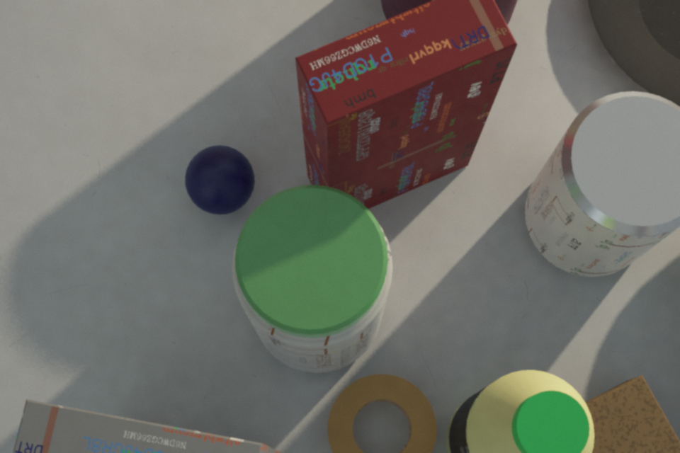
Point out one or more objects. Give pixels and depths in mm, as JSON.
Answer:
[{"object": "box", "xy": [402, 98], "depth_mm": 443}, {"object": "ball", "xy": [219, 180], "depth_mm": 571}]

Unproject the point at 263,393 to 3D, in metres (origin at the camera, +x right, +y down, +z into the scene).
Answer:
(-0.043, 0.094, 0.582)

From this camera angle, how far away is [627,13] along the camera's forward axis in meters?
0.628

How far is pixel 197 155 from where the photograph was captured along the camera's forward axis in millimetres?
582

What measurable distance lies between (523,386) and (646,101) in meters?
0.157

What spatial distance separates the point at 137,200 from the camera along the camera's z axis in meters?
0.609

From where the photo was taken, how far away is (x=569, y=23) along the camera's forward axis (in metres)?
0.636

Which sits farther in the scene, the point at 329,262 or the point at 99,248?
the point at 99,248

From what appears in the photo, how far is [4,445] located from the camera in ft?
1.885

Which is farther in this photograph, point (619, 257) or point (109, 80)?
point (109, 80)

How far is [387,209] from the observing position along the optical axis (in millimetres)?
607

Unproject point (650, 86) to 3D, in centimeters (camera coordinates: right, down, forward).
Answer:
(18.3, -8.3, 61.0)

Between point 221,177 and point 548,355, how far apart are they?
0.211 metres

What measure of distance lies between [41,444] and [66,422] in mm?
13

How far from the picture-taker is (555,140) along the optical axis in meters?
0.618

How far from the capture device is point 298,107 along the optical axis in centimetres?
62.3

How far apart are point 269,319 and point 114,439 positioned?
8.3 centimetres

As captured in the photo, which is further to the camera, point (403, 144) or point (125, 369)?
point (125, 369)
